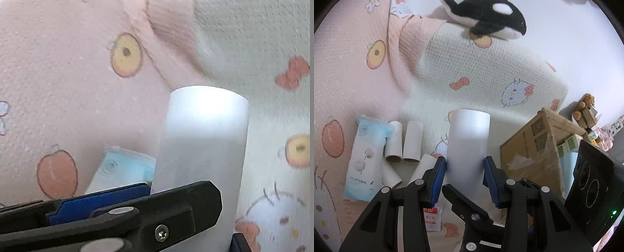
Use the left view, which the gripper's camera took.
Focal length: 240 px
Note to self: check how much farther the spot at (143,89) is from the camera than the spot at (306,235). 0.180 metres
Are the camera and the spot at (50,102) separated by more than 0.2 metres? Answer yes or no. yes
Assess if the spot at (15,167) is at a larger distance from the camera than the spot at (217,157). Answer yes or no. yes
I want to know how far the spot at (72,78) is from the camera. 0.334 metres
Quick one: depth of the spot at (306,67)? 0.256 metres
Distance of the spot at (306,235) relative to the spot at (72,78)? 0.369 metres
